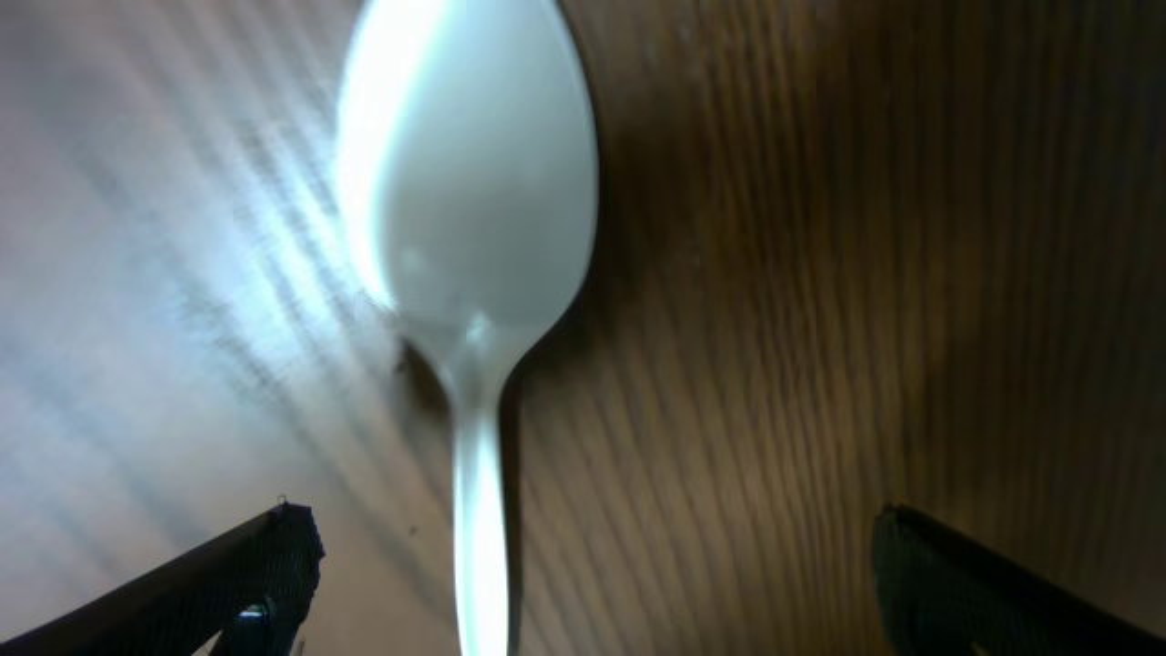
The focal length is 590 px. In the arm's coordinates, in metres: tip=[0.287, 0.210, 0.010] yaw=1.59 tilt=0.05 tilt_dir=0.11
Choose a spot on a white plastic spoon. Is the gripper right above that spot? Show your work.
White plastic spoon: at (467, 163)
Spot straight below the gripper: (583, 439)
Gap right in the picture: about -0.017 m
Gap up in the picture: about 0.054 m
Picture right, in the arm's axes = (cos(yaw), sin(yaw)) = (cos(1.59), sin(1.59)) = (-0.019, 1.000)
Picture up, in the arm's axes = (-sin(yaw), cos(yaw)) = (-1.000, -0.019)
Move = gap right * picture right + gap up * picture up = -0.017 * (-0.019, 1.000) + 0.054 * (-1.000, -0.019) = (-0.054, -0.018) m
Goal = tip + move = (0.287, 0.210) + (-0.054, -0.018) = (0.233, 0.192) m
Length of the move = sqrt((-0.054)^2 + (-0.018)^2) = 0.057 m
Lined up (within 0.02 m)? 0.057 >= 0.02, so no
